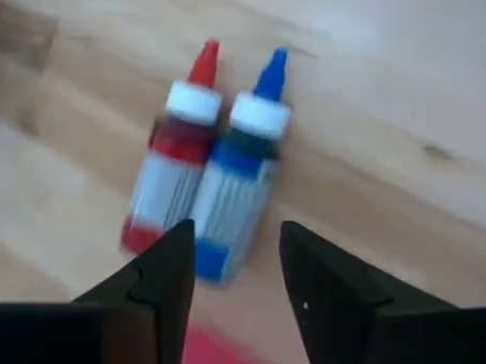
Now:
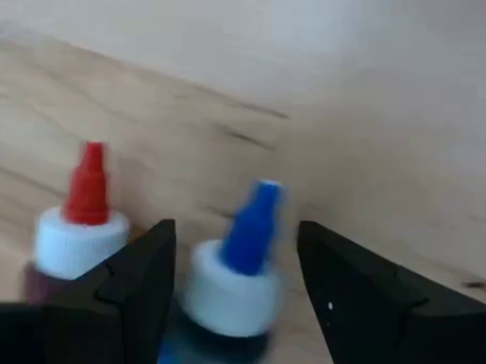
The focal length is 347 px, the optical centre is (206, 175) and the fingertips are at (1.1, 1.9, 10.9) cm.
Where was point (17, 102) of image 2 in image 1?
[154, 23]
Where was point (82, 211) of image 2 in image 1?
[202, 80]
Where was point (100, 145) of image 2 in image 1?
[216, 44]
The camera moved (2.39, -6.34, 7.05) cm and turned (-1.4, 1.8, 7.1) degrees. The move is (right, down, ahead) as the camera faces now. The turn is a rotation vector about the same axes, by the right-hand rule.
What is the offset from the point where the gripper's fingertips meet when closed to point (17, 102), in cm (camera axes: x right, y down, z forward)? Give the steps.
Match in image 1: (154, 23)
Lens distortion: small
Corrected for the turn = (154, 23) rotated by (1.4, -1.8, -7.1) degrees = (123, 20)
Shift in x = 123 - 17 = 106 px
Pixels from centre = 123 - 206 = -83 px
Depth = (focal length * move right - pixels from centre * move ahead) / shift = (347 * 2.39 - (-83) * 7.05) / 106 = (829.33 - (-585.15)) / 106 = 1414.48 / 106 = 13.3 cm
Right of the camera = (x - centre x) * depth / focal length = (17 - 206) * 13.3 / 347 = -7.2 cm
Down from the camera = (y - centre y) * depth / focal length = (102 - 175) * 13.3 / 347 = -2.8 cm
Offset = (right, down, depth) - fingertips = (-7.2, -2.8, 13.3) - (1.1, 1.9, 10.9) = (-8.3, -4.7, 2.4) cm
Between the fingers? no
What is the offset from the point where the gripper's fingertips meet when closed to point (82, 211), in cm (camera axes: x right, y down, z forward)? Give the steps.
Match in image 1: (202, 80)
Lens distortion: small
Corrected for the turn = (202, 80) rotated by (1.4, -1.8, -7.1) degrees = (179, 73)
Shift in y = 73 - 211 = -138 px
Pixels from centre = 73 - 175 = -102 px
Depth = (focal length * move down - pixels from centre * move ahead) / shift = (347 * (-6.34) - (-102) * 7.05) / (-138) = (-2199.98 - (-719.1)) / (-138) = -1480.88 / (-138) = 10.7 cm
Right of the camera = (x - centre x) * depth / focal length = (82 - 206) * 10.7 / 347 = -3.8 cm
Down from the camera = (y - centre y) * depth / focal length = (211 - 175) * 10.7 / 347 = 1.1 cm
Offset = (right, down, depth) - fingertips = (-3.8, 1.1, 10.7) - (1.1, 1.9, 10.9) = (-4.9, -0.8, -0.2) cm
Between the fingers? maybe
